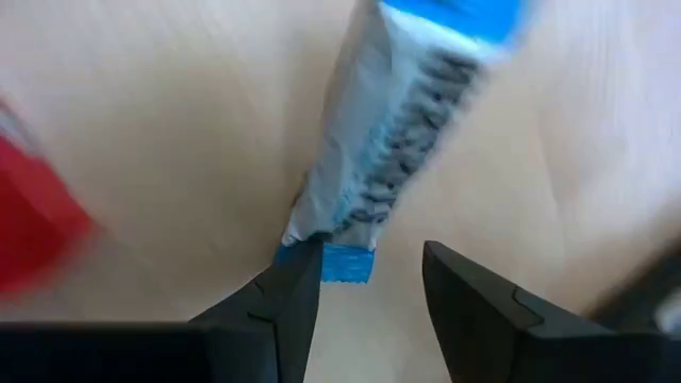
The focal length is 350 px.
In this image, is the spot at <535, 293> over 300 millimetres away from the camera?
No.
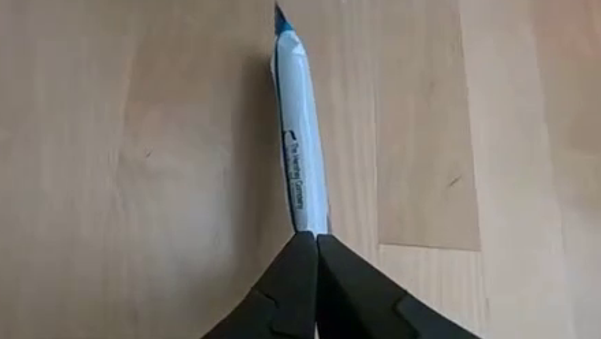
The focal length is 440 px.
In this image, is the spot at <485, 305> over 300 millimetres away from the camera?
No.
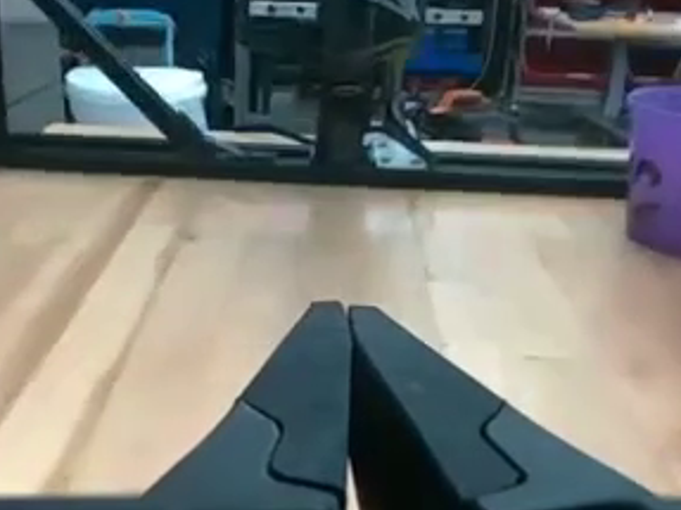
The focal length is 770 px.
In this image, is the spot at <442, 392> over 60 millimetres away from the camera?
Yes.
